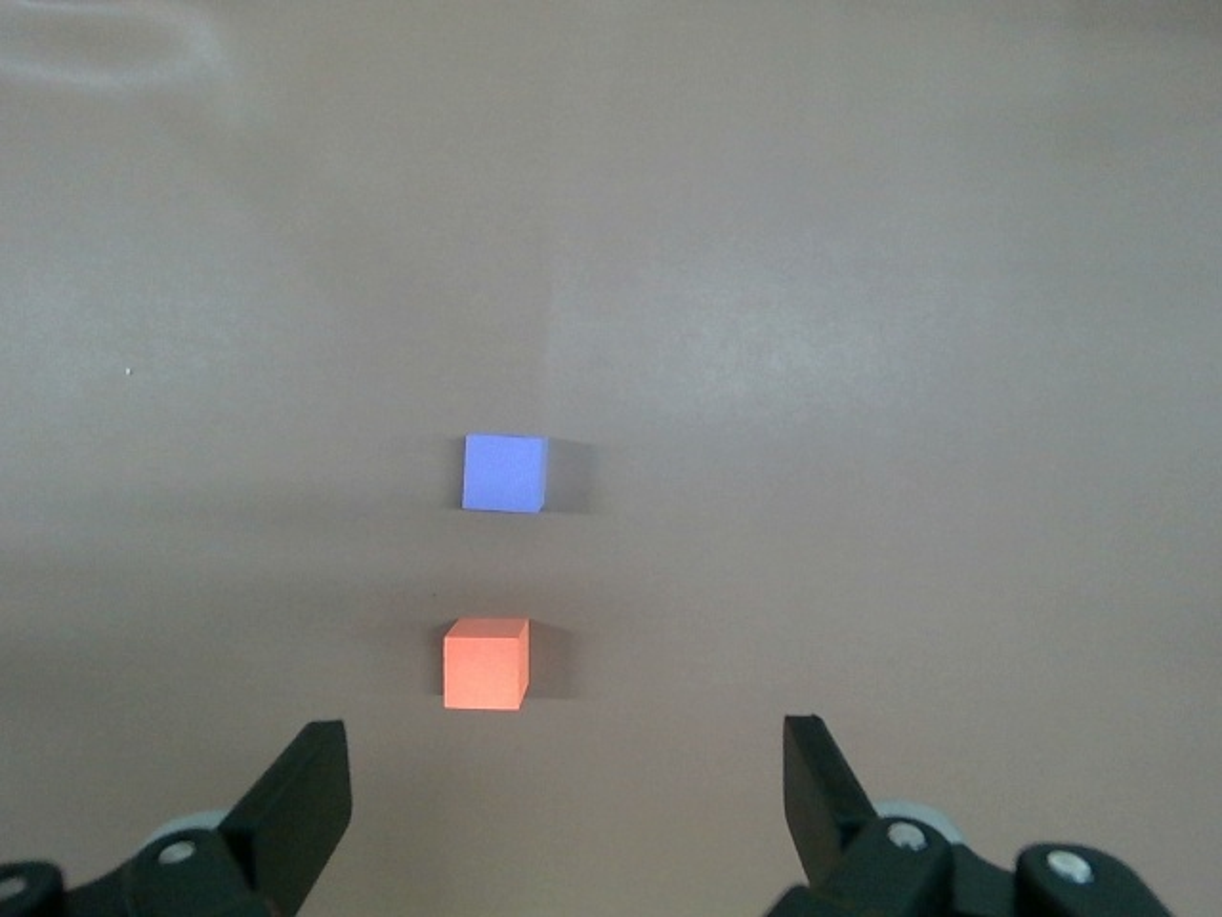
If the robot picked up the orange block located at (485, 648), which way would it have to carry it in the image to reach the sky-blue block located at (506, 467), down or up?

Up

Given a 6.2 inches finger opening, is the orange block located at (485, 648) too wide?

Nope

Is the sky-blue block located at (506, 467) too big across to fit between gripper fingers set to 1 inch?

Yep

